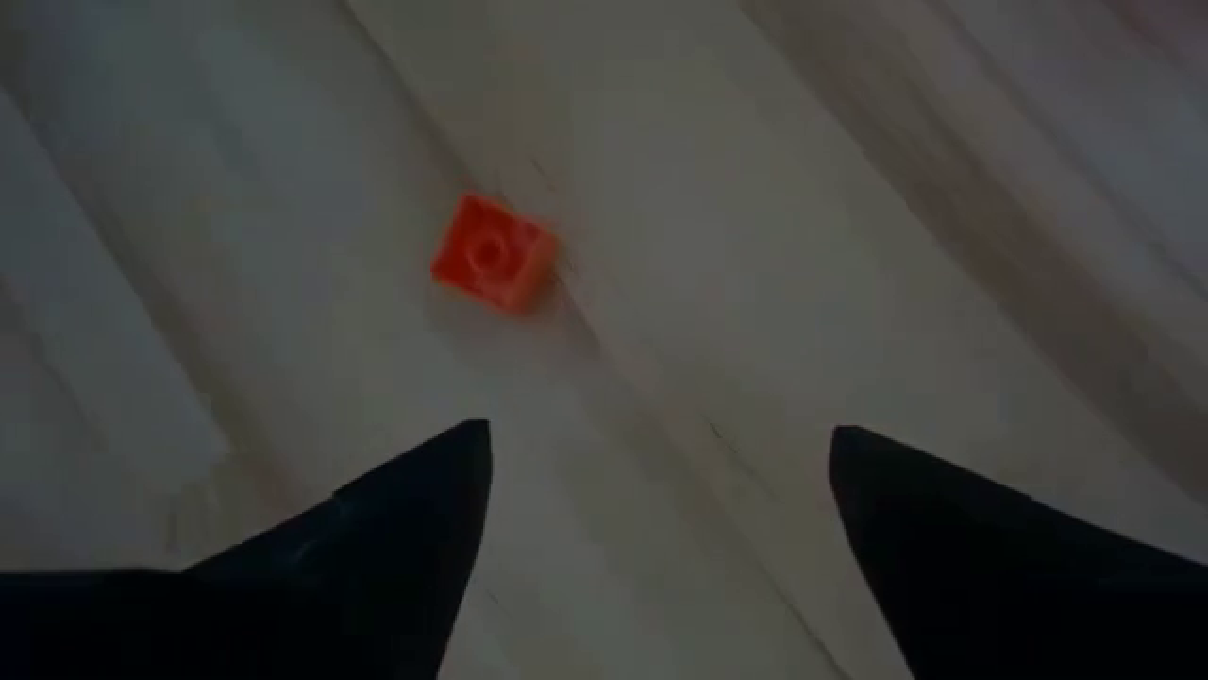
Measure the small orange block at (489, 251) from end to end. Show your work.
True size ≈ 3.6 cm
Opposite edges: (448, 233), (546, 277)
Size in the image = √((546 - 448)² + (277 - 233)²) = 107 px
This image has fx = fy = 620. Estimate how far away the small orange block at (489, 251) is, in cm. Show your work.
Distance from the camera = focal length × true size / size in the image = 620 × 3.6 / 107 = 20.9 cm
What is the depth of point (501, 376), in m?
0.221
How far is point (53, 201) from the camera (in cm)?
25.4
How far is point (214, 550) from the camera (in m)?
0.234
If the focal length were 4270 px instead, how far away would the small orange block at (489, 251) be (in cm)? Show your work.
Distance from the camera = focal length × true size / size in the image = 4270 × 3.6 / 107 = 143.7 cm
